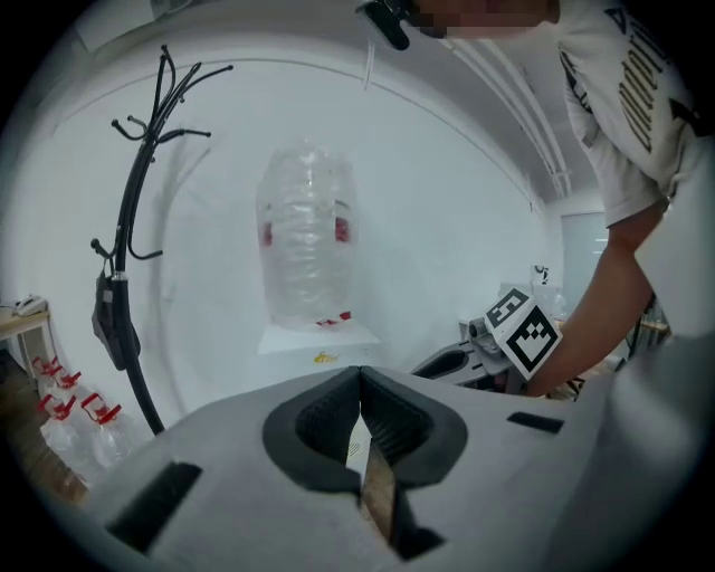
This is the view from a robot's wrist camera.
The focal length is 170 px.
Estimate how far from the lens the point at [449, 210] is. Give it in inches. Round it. 35 inches
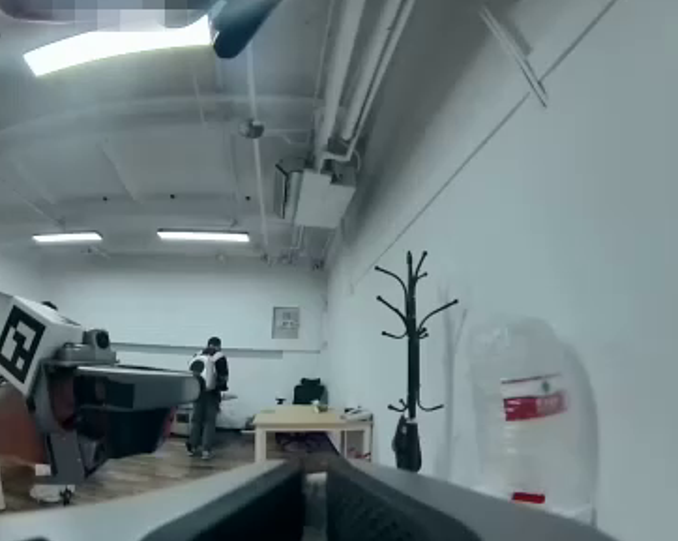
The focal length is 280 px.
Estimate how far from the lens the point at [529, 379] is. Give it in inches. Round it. 23 inches
